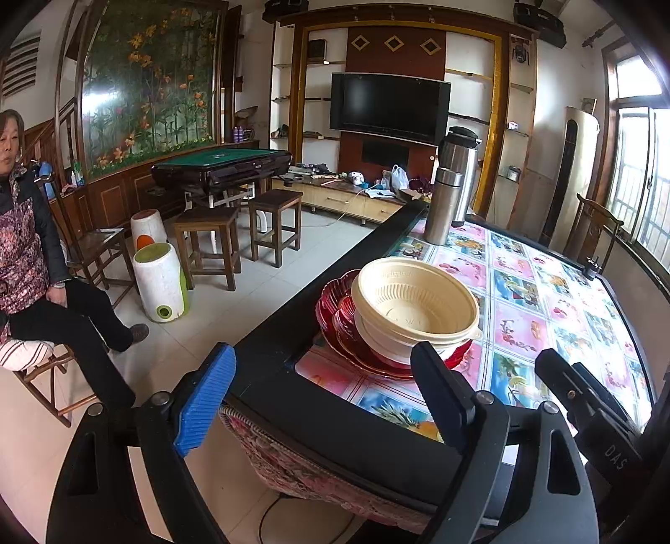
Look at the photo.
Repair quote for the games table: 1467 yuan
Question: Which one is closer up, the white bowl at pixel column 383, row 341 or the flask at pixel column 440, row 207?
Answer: The white bowl.

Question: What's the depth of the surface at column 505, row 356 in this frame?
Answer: 29.6 cm.

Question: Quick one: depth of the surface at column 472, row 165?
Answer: 62.0 cm.

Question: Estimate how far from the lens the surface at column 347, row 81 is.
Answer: 210.4 cm.

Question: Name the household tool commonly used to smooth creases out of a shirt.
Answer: an iron

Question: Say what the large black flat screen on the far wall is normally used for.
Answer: watching television

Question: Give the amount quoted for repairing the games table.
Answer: 1467 yuan

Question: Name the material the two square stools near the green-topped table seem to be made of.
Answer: wood

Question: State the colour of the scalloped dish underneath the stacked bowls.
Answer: red

